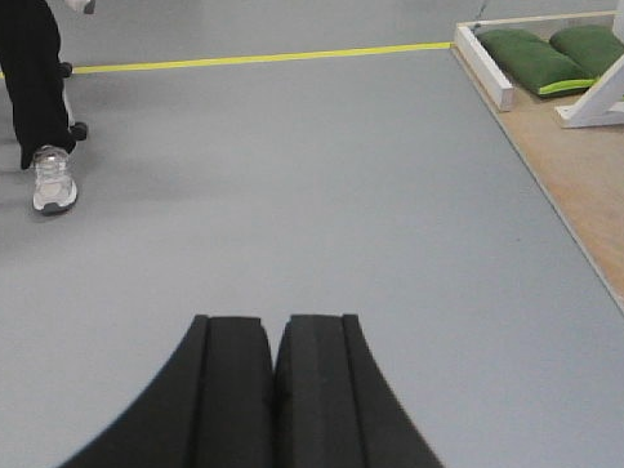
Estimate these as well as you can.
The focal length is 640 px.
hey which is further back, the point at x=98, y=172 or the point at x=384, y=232 the point at x=98, y=172
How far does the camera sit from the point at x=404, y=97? 2.10 metres
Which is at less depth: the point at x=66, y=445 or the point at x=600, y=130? the point at x=66, y=445
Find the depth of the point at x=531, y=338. 1.29 metres
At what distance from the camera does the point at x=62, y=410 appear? 1.18 metres
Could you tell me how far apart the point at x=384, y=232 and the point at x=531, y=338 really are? 0.42 metres
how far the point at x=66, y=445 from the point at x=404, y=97 1.46 metres
